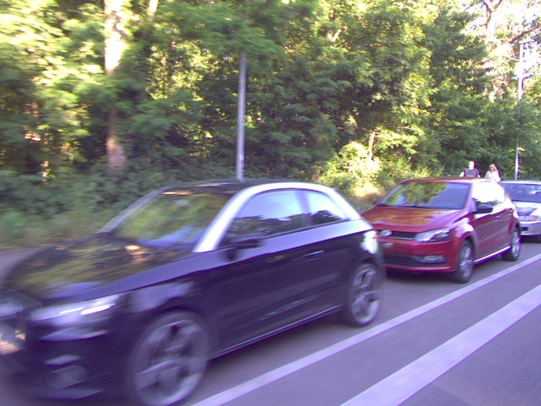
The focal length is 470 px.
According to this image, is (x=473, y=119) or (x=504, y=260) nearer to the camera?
(x=504, y=260)

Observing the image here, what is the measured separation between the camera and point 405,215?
7.05m

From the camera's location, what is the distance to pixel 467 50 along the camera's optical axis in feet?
87.7

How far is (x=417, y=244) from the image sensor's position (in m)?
6.72

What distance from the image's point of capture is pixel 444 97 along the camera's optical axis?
2961 cm

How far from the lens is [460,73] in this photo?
26064 mm

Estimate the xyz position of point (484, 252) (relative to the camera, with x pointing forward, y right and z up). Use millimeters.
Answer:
(7517, 3088, -673)

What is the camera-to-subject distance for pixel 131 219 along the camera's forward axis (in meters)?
4.05

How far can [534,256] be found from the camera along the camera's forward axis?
9.17 m

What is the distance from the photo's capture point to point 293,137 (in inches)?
688

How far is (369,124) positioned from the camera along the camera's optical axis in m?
21.6

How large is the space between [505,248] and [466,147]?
22.2 metres

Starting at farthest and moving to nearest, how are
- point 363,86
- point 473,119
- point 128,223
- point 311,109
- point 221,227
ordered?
point 473,119 → point 363,86 → point 311,109 → point 221,227 → point 128,223

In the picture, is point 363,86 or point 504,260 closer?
point 504,260

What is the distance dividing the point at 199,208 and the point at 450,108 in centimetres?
2399

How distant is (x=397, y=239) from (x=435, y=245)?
0.49m

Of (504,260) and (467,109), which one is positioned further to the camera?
(467,109)

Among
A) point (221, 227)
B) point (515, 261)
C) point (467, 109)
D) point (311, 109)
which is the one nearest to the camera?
point (221, 227)

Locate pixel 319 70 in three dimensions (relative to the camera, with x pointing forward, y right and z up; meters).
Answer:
(15.19, 1.54, 4.08)

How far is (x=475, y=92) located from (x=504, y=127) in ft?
9.95

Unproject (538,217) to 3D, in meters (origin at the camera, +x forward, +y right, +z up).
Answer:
(11.10, 5.66, -0.26)

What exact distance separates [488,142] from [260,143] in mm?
16383

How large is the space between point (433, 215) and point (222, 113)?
1186cm
